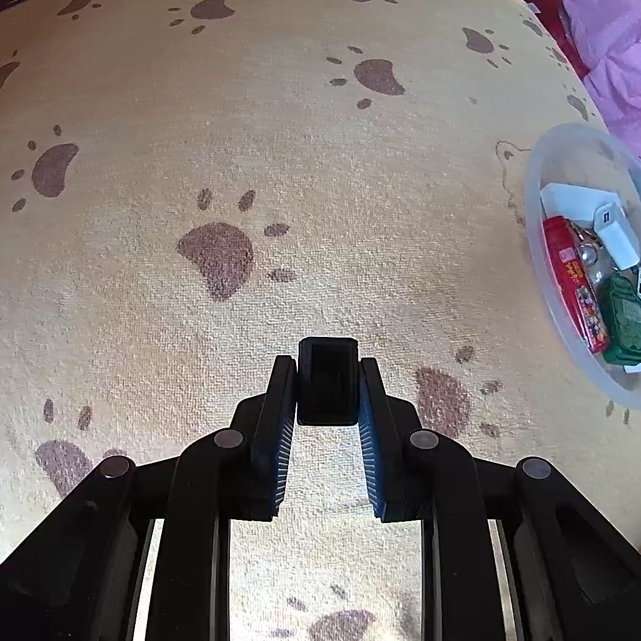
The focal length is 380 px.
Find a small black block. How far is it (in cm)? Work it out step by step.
Pixel: (327, 381)
Opposite edges: (328, 426), (329, 337)
Size in pixels = √((329 − 328)² + (426 − 337)²) = 89 px
Actual size ≈ 2.8 cm
Depth = focal length × actual size / size in pixels = 380 × 2.8 / 89 = 12.0 cm
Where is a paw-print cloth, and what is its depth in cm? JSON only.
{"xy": [201, 132], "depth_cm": 22.3}
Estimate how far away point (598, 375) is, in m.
0.172
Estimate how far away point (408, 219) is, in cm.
22.3
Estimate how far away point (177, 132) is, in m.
0.221
